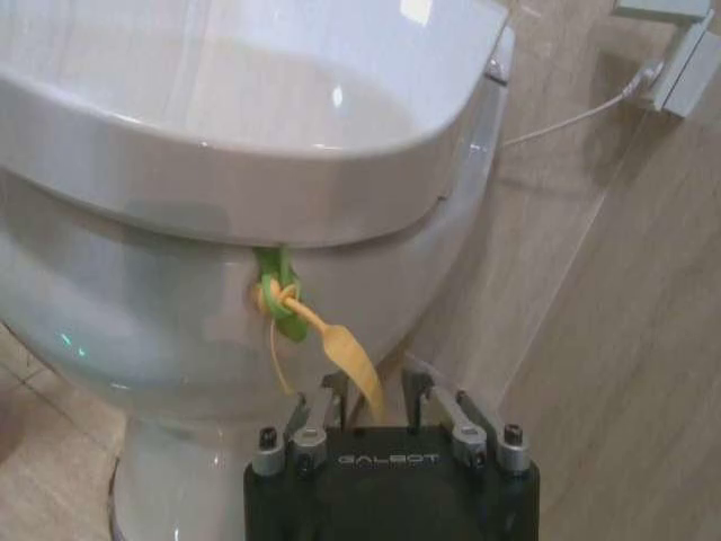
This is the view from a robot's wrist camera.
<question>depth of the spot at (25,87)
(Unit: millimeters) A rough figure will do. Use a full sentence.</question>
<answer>The range from the camera to the spot at (25,87) is 133 millimetres.</answer>
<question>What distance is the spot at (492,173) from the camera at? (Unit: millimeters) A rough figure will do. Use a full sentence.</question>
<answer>In this image, the depth of the spot at (492,173) is roughly 785 millimetres.</answer>
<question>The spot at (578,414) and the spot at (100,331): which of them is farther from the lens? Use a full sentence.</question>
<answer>Of the pair the spot at (578,414) and the spot at (100,331), the one farther out is the spot at (578,414).</answer>
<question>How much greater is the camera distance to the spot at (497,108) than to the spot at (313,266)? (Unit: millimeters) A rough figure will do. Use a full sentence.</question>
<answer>Subtracting the depth of the spot at (313,266) from that of the spot at (497,108) gives 386 millimetres.</answer>
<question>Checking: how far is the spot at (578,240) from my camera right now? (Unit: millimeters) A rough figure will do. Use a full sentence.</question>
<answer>The estimated depth of the spot at (578,240) from the camera is 755 millimetres.</answer>
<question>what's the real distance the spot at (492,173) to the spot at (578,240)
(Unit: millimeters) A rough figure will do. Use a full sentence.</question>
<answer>The distance of the spot at (492,173) from the spot at (578,240) is about 205 millimetres.</answer>
